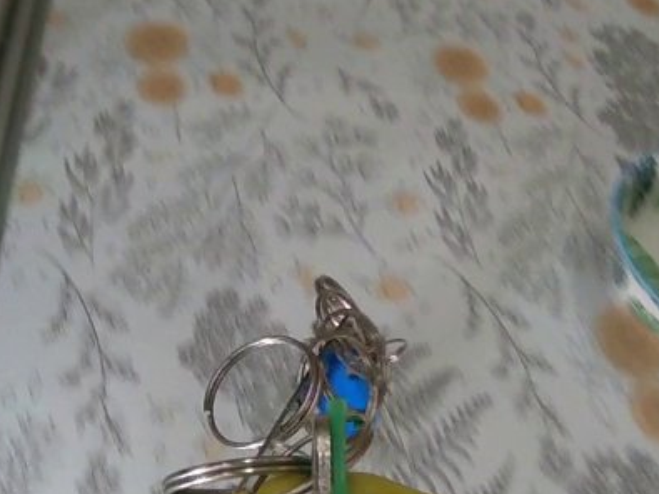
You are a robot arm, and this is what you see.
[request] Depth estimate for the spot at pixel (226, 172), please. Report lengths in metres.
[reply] I'd say 0.363 metres.
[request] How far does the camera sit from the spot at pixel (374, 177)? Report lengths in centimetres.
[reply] 38.0 centimetres.
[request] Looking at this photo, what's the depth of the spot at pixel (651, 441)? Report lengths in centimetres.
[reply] 31.4 centimetres from the camera.
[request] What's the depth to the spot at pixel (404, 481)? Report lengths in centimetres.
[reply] 28.2 centimetres.
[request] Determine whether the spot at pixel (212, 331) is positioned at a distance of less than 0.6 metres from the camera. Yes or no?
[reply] Yes.
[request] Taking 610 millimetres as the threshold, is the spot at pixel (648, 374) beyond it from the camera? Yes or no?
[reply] No.
